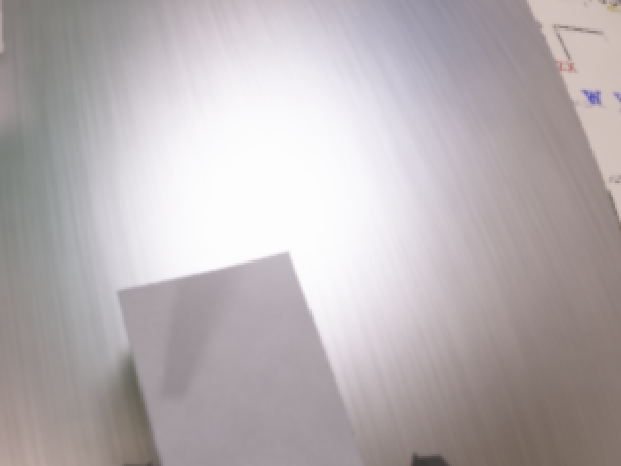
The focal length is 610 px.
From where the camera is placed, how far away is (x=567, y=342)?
20.0 cm

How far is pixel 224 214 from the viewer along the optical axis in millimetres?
193

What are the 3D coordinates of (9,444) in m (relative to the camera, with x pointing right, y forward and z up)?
(-0.082, 0.149, -0.061)

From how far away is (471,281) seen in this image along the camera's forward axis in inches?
7.96

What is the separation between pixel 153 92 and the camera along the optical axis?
20.7 centimetres

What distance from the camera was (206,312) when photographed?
128mm

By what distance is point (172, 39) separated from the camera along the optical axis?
21.9 centimetres

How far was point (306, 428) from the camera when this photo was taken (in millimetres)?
122

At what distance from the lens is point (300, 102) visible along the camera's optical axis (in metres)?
0.218
